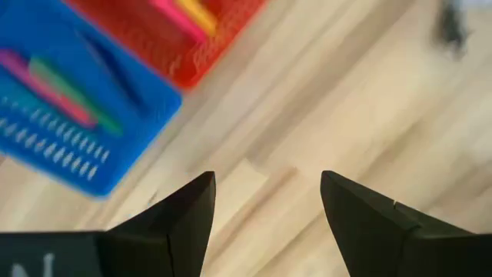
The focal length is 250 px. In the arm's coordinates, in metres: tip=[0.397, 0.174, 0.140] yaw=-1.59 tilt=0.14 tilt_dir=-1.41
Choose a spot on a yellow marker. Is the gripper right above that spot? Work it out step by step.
Yellow marker: pixel (202, 16)
Going straight down, the gripper lands at: (238, 112)
Offset right in the image ~ -0.030 m
Offset up in the image ~ 0.083 m
Image right, in the arm's axes = (cos(yaw), sin(yaw)) = (cos(-1.59), sin(-1.59)) = (-0.019, -1.000)
Image up, in the arm's axes = (-sin(yaw), cos(yaw)) = (1.000, -0.019)
Move = offset right * image right + offset up * image up = -0.030 * (-0.019, -1.000) + 0.083 * (1.000, -0.019) = (0.084, 0.028) m
Target = tip + move = (0.397, 0.174) + (0.084, 0.028) = (0.481, 0.202) m
Distance to move = sqrt(0.084**2 + 0.028**2) = 0.089 m
Lined up (within 0.02 m)? 0.089 >= 0.02, so no
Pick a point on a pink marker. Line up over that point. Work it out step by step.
Pink marker: pixel (12, 61)
Going straight down, the gripper lands at: (238, 112)
Offset right in the image ~ -0.179 m
Offset up in the image ~ 0.052 m
Image right, in the arm's axes = (cos(yaw), sin(yaw)) = (cos(-1.59), sin(-1.59)) = (-0.019, -1.000)
Image up, in the arm's axes = (-sin(yaw), cos(yaw)) = (1.000, -0.019)
Move = offset right * image right + offset up * image up = -0.179 * (-0.019, -1.000) + 0.052 * (1.000, -0.019) = (0.055, 0.178) m
Target = tip + move = (0.397, 0.174) + (0.055, 0.178) = (0.452, 0.352) m
Distance to move = sqrt(0.055**2 + 0.178**2) = 0.186 m
Lined up before the move (within 0.02 m)? 0.186 >= 0.02, so no
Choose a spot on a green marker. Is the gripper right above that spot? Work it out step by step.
Green marker: pixel (40, 69)
Going straight down, the gripper lands at: (238, 112)
Offset right in the image ~ -0.162 m
Offset up in the image ~ 0.045 m
Image right, in the arm's axes = (cos(yaw), sin(yaw)) = (cos(-1.59), sin(-1.59)) = (-0.019, -1.000)
Image up, in the arm's axes = (-sin(yaw), cos(yaw)) = (1.000, -0.019)
Move = offset right * image right + offset up * image up = -0.162 * (-0.019, -1.000) + 0.045 * (1.000, -0.019) = (0.048, 0.161) m
Target = tip + move = (0.397, 0.174) + (0.048, 0.161) = (0.445, 0.335) m
Distance to move = sqrt(0.048**2 + 0.161**2) = 0.168 m
Lined up (within 0.02 m)? 0.168 >= 0.02, so no
